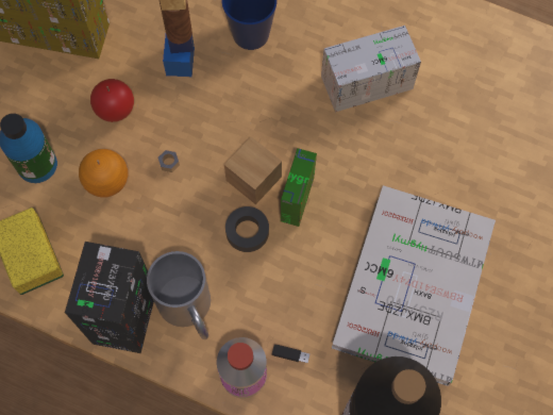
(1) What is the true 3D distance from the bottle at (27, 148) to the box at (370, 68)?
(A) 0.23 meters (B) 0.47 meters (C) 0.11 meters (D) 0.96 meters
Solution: B
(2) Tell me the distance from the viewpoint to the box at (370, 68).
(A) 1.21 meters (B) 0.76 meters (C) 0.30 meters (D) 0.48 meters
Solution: A
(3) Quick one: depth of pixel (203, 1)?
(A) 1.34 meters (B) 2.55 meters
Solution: A
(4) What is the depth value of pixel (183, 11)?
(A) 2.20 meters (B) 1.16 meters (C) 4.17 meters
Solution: B
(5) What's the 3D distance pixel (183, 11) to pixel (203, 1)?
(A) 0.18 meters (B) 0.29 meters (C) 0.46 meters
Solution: A
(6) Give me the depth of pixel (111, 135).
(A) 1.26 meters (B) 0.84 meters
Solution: A
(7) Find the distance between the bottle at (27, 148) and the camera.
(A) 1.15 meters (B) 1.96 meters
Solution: A
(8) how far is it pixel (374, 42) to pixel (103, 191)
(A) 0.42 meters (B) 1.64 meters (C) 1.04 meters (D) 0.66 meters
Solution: A
